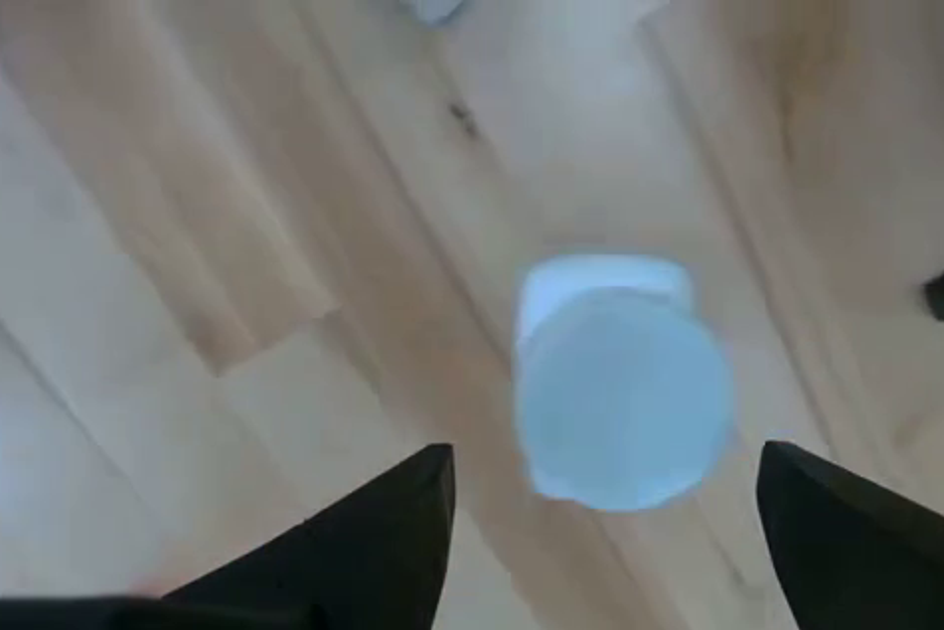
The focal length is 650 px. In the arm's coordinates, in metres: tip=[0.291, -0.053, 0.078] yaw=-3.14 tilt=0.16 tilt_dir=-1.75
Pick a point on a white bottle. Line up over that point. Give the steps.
White bottle: at (625, 384)
Spot straight below the gripper: (609, 459)
Gap right in the picture ≈ 0.002 m
Gap up in the picture ≈ 0.014 m
Picture right, in the arm's axes = (cos(yaw), sin(yaw)) = (cos(-3.14), sin(-3.14)) = (-1.000, -0.002)
Picture up, in the arm's axes = (-sin(yaw), cos(yaw)) = (0.002, -1.000)
Move = gap right × picture right + gap up × picture up = 0.002 × (-1.000, -0.002) + 0.014 × (0.002, -1.000) = (-0.002, -0.014) m
Goal = tip + move = (0.291, -0.053) + (-0.002, -0.014) = (0.289, -0.067) m
Length of the move = √((-0.002)² + (-0.014)²) = 0.014 m
Lined up before moving (within 0.02 m)? 0.014 < 0.02, so yes
